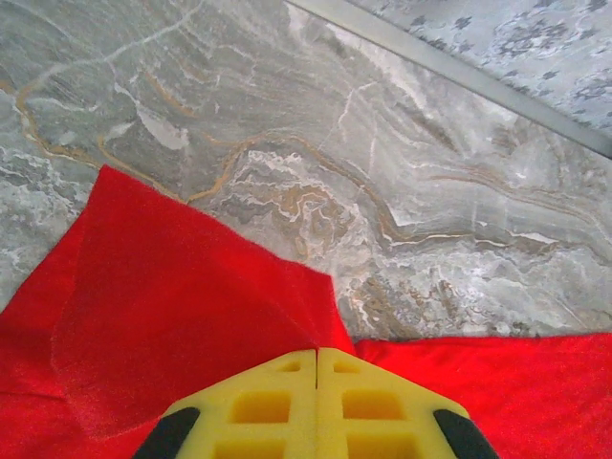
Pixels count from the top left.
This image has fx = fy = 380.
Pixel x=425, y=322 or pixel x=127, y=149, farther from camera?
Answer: pixel x=425, y=322
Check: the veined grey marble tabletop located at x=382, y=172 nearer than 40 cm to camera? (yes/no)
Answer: yes
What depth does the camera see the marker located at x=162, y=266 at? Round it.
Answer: I don't see any marker in this image.
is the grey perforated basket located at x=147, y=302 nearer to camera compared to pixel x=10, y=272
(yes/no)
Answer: The camera can't see the grey perforated basket from here.
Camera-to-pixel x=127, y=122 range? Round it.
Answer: About 18 cm.
